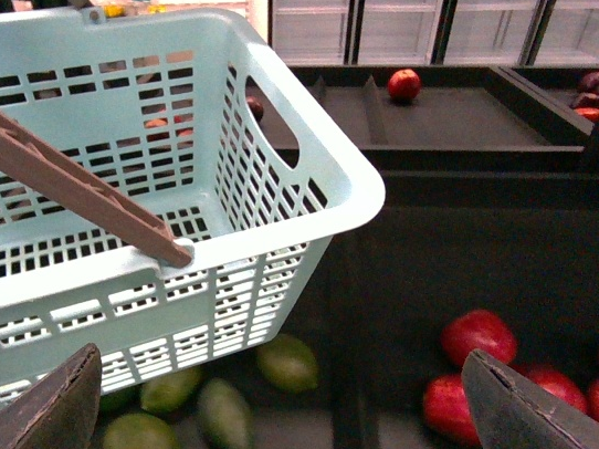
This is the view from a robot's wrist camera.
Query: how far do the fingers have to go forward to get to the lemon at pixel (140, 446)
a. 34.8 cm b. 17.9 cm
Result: b.
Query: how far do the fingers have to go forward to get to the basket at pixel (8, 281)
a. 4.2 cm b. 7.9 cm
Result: b.
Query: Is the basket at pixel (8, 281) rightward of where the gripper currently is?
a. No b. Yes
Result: a.
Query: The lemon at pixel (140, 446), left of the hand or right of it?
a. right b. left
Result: b.
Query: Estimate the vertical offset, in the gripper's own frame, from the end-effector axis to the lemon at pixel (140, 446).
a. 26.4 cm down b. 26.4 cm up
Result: a.
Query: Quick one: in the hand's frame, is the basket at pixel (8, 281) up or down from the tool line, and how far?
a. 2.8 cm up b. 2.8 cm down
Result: b.
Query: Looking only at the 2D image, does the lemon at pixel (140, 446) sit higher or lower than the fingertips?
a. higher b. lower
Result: b.
